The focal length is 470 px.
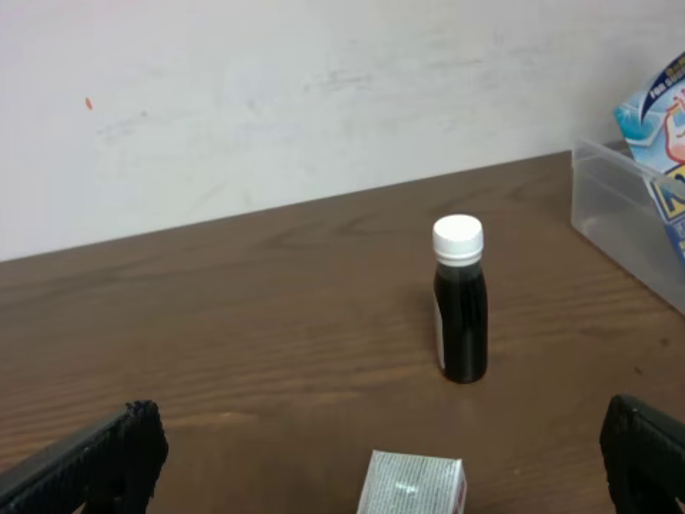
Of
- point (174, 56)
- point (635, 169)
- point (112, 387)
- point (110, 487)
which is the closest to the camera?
point (110, 487)

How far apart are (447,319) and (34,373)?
35.4 cm

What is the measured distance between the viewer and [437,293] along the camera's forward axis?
0.293m

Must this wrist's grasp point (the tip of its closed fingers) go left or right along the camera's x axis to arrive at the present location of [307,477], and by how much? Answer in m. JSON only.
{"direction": "left", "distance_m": 0.026}

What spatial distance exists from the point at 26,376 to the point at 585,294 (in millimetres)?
476

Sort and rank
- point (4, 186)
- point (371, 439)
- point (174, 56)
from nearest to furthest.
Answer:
point (371, 439), point (174, 56), point (4, 186)

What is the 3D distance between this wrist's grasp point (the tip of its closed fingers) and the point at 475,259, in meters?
0.199

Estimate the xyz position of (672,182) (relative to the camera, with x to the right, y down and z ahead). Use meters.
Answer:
(0.229, -0.052, 0.304)

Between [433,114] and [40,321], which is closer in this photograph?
[40,321]

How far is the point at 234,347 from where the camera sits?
0.392 meters

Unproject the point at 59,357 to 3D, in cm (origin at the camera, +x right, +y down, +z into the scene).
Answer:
(-25.0, 8.9, 42.4)

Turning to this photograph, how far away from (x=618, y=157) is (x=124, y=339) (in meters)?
0.453

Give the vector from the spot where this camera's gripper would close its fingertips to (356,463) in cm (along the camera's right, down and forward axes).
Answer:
(0.3, 9.1, 18.5)

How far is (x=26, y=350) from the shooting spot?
44.1cm

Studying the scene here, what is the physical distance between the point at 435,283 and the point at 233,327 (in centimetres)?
20.4

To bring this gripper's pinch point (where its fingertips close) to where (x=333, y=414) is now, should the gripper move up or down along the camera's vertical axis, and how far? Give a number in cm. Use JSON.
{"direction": "down", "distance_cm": 7.3}

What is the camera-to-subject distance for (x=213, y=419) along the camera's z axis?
33.1cm

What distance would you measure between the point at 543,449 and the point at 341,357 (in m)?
0.156

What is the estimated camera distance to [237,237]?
1.865 ft

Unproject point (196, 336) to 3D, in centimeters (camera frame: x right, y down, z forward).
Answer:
(-12.8, 7.0, 41.5)

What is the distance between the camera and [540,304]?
371 millimetres

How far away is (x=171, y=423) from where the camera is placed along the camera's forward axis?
0.334 metres

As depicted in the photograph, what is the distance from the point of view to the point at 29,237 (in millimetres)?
614

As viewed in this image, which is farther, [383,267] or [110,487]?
[383,267]

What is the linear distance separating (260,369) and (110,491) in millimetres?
282

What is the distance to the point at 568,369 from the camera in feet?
1.016
